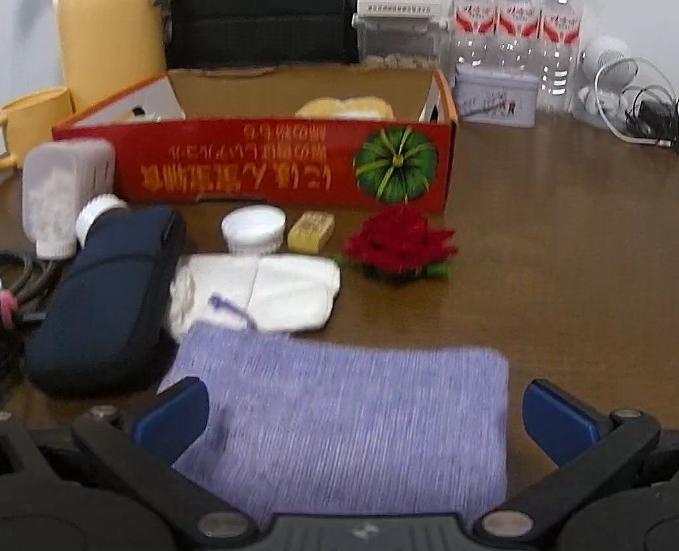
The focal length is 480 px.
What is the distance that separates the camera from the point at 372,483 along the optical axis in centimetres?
16.1

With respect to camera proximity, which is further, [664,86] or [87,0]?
[664,86]

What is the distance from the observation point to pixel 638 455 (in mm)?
72

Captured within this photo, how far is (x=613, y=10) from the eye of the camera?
556 mm

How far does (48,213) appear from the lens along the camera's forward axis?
27.3cm

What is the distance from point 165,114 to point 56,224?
0.957 feet

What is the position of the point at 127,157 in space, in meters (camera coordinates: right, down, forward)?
(-0.170, -0.092, 0.352)

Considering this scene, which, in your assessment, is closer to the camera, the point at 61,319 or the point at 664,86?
the point at 61,319

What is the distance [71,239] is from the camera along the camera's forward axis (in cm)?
28.8

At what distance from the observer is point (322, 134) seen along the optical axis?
32.4 cm

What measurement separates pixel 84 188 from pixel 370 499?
266mm

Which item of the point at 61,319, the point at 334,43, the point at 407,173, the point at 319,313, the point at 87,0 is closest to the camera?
the point at 61,319

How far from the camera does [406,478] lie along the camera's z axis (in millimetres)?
162

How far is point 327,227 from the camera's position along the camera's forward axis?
312mm

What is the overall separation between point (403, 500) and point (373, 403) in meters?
0.04

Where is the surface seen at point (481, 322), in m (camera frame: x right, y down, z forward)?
(0.075, 0.025, 0.248)

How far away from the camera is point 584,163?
46.0cm

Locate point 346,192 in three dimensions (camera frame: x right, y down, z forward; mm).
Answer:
(5, -60, 349)

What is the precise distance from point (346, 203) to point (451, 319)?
0.14 meters

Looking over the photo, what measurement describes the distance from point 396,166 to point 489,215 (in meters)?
0.08

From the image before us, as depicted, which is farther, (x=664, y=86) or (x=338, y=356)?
(x=664, y=86)

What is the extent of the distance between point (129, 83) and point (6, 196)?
20.5 cm

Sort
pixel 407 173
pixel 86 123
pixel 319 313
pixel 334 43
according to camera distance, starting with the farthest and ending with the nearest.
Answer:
pixel 334 43 → pixel 86 123 → pixel 407 173 → pixel 319 313
